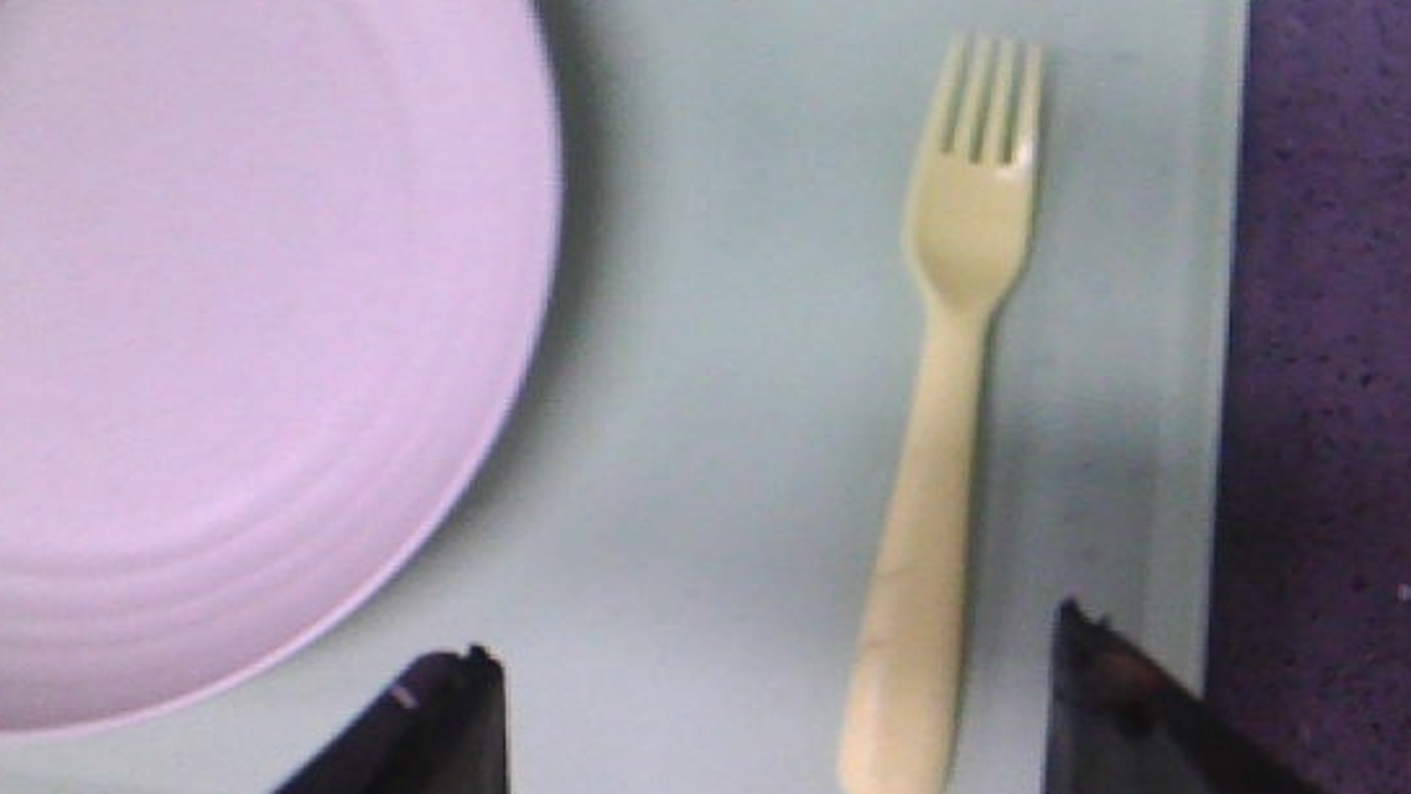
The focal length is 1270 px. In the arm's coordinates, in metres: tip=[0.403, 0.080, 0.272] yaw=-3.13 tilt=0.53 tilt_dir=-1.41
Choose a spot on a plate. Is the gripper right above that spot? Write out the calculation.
Plate: at (185, 263)
Going straight down, the gripper lands at: (837, 658)
Error right in the picture ≈ -0.142 m
Error up in the picture ≈ 0.090 m
Picture right, in the arm's axes = (cos(yaw), sin(yaw)) = (cos(-3.13), sin(-3.13)) = (-1.000, -0.012)
Picture up, in the arm's axes = (-sin(yaw), cos(yaw)) = (0.012, -1.000)
Move = error right * picture right + error up * picture up = -0.142 * (-1.000, -0.012) + 0.090 * (0.012, -1.000) = (0.143, -0.088) m
Target = tip + move = (0.403, 0.080) + (0.143, -0.088) = (0.546, -0.008) m
Length of the move = sqrt(0.143^2 + (-0.088)^2) = 0.168 m
Lined up (within 0.02 m)? 0.168 >= 0.02, so no
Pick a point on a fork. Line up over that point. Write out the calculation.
Fork: at (948, 470)
Going straight down, the gripper lands at: (837, 658)
Error right in the picture ≈ 0.024 m
Error up in the picture ≈ 0.039 m
Picture right, in the arm's axes = (cos(yaw), sin(yaw)) = (cos(-3.13), sin(-3.13)) = (-1.000, -0.012)
Picture up, in the arm's axes = (-sin(yaw), cos(yaw)) = (0.012, -1.000)
Move = error right * picture right + error up * picture up = 0.024 * (-1.000, -0.012) + 0.039 * (0.012, -1.000) = (-0.024, -0.039) m
Target = tip + move = (0.403, 0.080) + (-0.024, -0.039) = (0.379, 0.041) m
Length of the move = sqrt((-0.024)^2 + (-0.039)^2) = 0.046 m
Lined up to begin with (within 0.02 m)? 0.046 >= 0.02, so no
